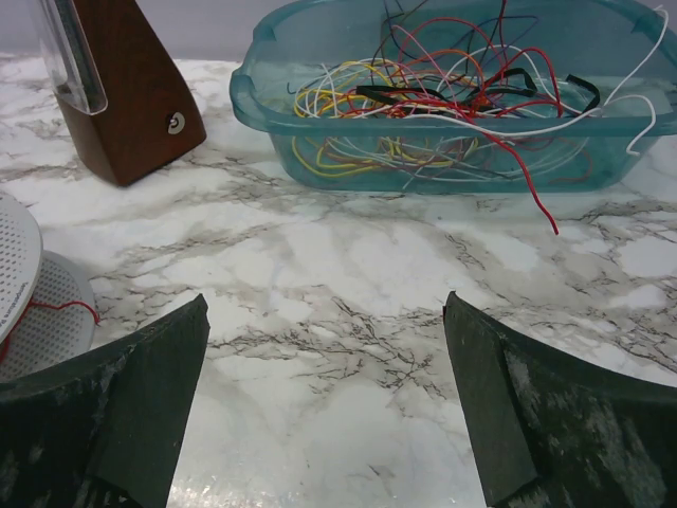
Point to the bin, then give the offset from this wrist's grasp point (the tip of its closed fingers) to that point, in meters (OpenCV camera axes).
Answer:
(317, 159), offset (-0.013, -0.097, 0.183)

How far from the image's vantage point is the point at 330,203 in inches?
13.96

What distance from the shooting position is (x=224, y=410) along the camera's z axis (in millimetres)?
245

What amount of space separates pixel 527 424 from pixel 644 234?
30.4cm

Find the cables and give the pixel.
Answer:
(423, 95)

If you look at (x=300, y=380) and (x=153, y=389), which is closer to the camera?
(x=153, y=389)

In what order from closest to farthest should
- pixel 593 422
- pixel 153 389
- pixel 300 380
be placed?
1. pixel 593 422
2. pixel 153 389
3. pixel 300 380

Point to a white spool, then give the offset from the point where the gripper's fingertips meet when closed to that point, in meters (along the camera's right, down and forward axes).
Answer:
(23, 302), offset (-0.166, 0.005, 0.073)

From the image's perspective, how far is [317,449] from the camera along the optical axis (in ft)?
0.750

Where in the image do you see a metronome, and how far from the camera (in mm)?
(116, 101), 342 mm

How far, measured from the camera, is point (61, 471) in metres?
0.072

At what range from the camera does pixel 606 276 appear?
0.291m

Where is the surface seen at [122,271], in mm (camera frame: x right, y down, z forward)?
(-169, 12, 319)

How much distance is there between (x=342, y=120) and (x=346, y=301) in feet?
0.410

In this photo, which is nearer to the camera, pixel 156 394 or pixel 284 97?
pixel 156 394

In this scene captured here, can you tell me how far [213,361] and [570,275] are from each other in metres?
0.253

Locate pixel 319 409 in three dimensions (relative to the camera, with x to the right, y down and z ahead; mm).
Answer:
(-13, 89, 243)

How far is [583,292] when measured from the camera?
0.284m

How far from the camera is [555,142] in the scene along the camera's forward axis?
291 millimetres

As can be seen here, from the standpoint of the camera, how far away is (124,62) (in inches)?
13.19

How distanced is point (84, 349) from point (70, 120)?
221 mm
